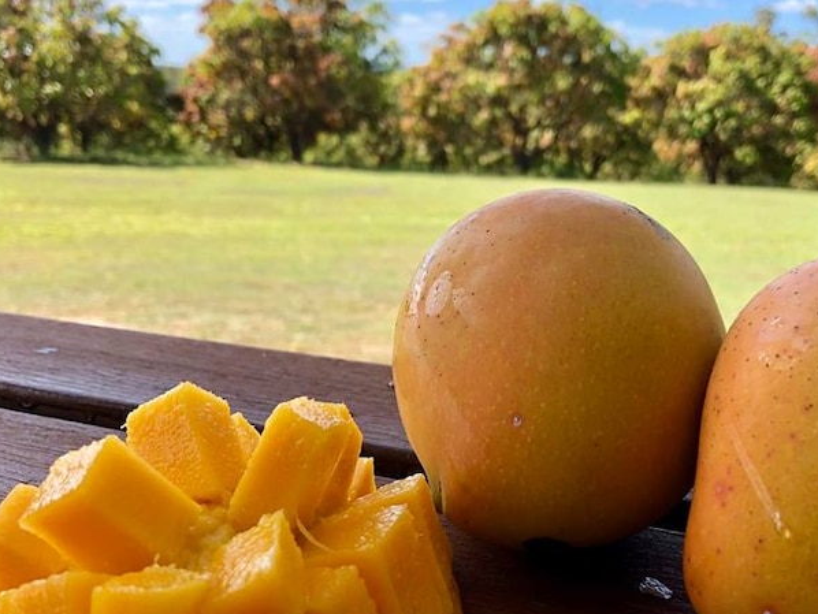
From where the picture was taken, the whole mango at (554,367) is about 452 millimeters away.
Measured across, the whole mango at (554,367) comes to 85 millimeters.
